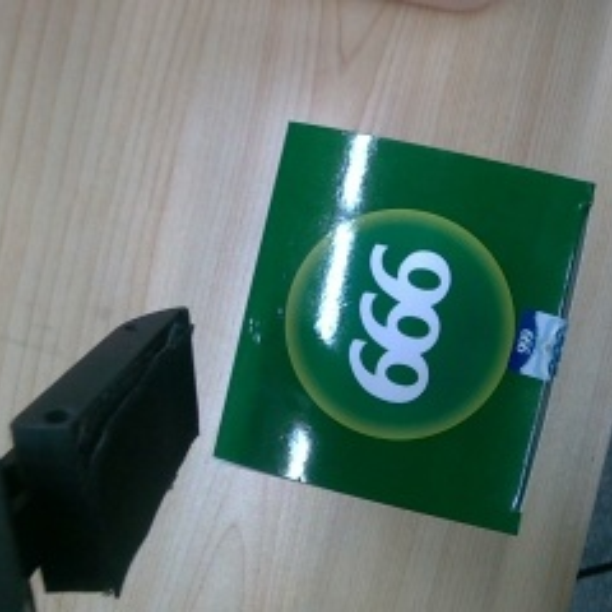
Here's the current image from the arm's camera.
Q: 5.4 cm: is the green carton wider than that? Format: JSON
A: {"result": true}
